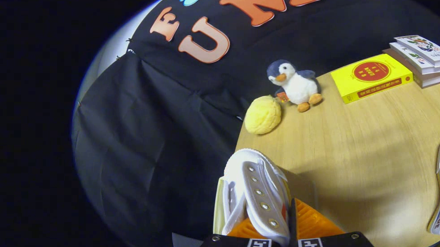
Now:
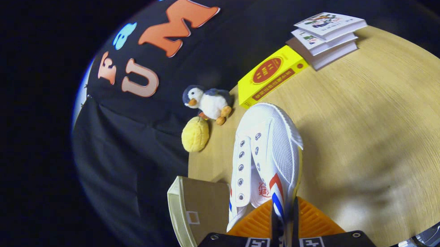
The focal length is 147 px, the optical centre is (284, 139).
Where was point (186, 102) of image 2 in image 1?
[272, 76]
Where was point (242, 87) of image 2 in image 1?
[340, 79]
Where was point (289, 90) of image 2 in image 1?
[398, 98]
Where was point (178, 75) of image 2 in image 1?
[252, 49]
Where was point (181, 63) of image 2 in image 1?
[262, 37]
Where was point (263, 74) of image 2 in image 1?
[369, 74]
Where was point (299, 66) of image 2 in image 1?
[407, 78]
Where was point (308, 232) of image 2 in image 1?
on the gripper
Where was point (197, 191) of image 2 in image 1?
[288, 187]
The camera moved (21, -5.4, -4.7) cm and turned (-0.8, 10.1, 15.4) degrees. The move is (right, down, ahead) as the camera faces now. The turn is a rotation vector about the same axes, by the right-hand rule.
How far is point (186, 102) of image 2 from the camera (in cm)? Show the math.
Same point in image 1: (272, 76)
Lens distortion: too large to triangulate
Depth by eye ≈ 48.5 cm
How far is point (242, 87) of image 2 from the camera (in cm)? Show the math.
Same point in image 1: (340, 79)
Lens distortion: too large to triangulate
Depth by eye ≈ 50.9 cm
